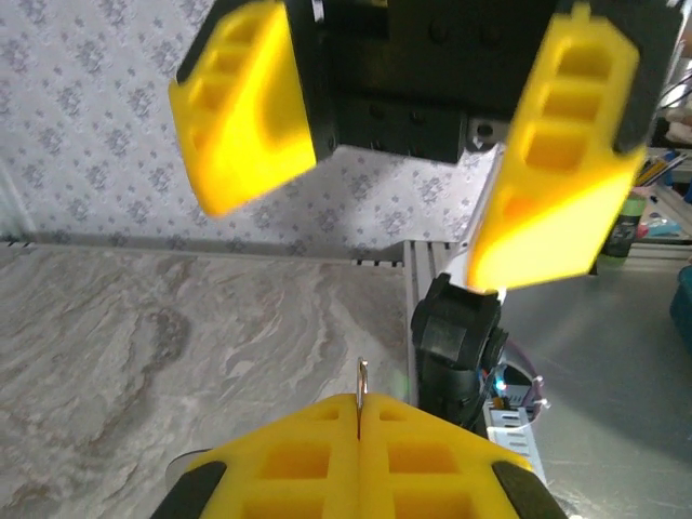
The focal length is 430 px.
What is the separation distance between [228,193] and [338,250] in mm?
662

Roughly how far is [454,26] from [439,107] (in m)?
0.03

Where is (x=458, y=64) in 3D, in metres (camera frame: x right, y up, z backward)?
(0.034, 0.062, -0.133)

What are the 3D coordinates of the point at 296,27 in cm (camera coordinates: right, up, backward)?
(-1.7, 7.1, -12.9)

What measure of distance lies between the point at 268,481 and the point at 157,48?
69.9 cm

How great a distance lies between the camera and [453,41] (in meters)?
0.13

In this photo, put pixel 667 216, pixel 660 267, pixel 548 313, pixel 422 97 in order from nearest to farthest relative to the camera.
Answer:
1. pixel 422 97
2. pixel 548 313
3. pixel 660 267
4. pixel 667 216

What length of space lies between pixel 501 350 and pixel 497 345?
1.9cm

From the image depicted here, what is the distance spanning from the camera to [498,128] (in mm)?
149

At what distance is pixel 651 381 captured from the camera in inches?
19.53

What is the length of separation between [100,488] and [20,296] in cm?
37.4

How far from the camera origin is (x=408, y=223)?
73.3 cm

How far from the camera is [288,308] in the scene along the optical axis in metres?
0.60

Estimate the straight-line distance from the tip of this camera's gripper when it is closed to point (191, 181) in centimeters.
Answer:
7.2

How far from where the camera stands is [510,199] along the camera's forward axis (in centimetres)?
8.2

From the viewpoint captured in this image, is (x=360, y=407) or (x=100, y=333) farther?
(x=100, y=333)

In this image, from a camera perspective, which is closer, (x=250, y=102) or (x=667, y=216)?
(x=250, y=102)

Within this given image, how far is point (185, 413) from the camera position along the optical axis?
46.2 centimetres

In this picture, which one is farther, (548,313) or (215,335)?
(548,313)

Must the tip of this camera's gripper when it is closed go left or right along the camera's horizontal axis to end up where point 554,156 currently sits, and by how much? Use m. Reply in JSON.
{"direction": "right", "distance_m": 0.041}

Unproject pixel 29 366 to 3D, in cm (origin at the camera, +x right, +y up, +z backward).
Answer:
(-39.4, -13.0, -51.4)

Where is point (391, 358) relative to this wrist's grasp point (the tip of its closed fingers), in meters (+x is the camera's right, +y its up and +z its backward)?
(0.049, -0.087, -0.436)

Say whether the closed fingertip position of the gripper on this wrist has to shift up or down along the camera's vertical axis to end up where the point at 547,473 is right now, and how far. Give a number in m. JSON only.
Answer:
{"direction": "down", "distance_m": 0.172}

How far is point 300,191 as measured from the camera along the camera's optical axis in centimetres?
71.9

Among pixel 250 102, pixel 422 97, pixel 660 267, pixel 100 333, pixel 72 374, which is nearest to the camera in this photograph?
pixel 250 102

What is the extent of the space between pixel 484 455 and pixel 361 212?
675 mm

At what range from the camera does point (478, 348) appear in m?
0.38
